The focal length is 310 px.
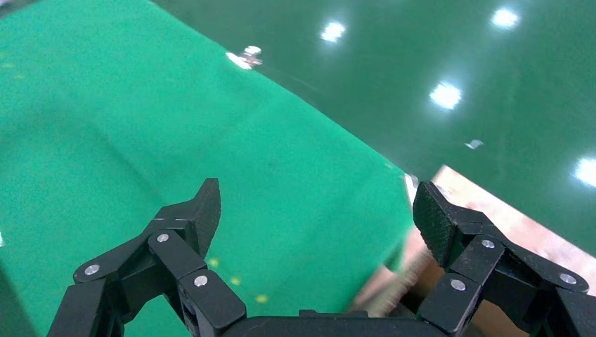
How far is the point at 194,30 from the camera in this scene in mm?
770

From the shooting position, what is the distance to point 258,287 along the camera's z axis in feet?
1.565

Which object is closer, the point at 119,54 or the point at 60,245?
the point at 60,245

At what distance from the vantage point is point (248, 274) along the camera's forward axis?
1.600 ft

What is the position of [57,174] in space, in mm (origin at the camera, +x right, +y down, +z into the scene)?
(-494, 5, 617)

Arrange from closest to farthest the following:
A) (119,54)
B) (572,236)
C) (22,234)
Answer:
(572,236) < (22,234) < (119,54)

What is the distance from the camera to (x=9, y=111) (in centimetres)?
71.3

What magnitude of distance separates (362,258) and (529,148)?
0.357m

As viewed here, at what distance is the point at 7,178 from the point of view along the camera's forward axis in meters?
0.625

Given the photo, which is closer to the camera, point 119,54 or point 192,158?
point 192,158

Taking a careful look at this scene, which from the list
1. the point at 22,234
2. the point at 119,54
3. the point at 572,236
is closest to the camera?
the point at 572,236

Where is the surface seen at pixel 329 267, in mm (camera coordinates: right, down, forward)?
(47, 151, 484)

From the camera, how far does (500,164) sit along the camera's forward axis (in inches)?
20.87

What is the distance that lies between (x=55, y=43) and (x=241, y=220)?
2.470ft

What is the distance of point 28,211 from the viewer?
1.916ft

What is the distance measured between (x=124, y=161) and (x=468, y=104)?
0.688 meters

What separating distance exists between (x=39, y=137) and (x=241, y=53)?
482mm

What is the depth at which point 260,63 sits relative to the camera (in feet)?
2.284

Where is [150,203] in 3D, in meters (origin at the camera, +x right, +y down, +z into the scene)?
(-0.277, 0.059, 0.563)

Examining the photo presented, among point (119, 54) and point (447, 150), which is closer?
point (447, 150)

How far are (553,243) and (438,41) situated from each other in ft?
1.471

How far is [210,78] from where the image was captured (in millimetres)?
691

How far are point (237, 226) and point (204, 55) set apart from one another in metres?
0.438
